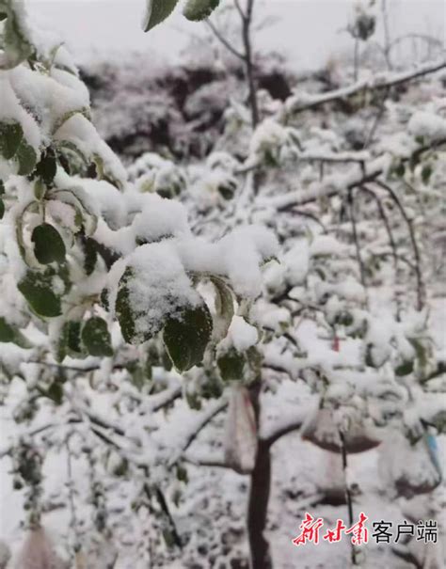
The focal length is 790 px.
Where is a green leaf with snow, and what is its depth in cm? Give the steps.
Pixel: (132, 313)
Endpoints: (122, 275), (140, 342)
Apparent size = sqrt((140 - 122)**2 + (342 - 275)**2) = 69 px
True size ~ 6.0 cm
Depth = focal length * true size / apparent size = 790 * 6.0 / 69 = 68.7 cm
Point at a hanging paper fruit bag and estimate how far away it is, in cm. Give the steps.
Pixel: (240, 432)
Endpoints: (239, 386), (241, 473)
Apparent size = sqrt((241 - 239)**2 + (473 - 386)**2) = 87 px
True size ~ 19.2 cm
Depth = focal length * true size / apparent size = 790 * 19.2 / 87 = 174.3 cm
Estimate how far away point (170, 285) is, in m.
0.690
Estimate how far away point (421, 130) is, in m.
1.445
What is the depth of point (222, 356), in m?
0.934
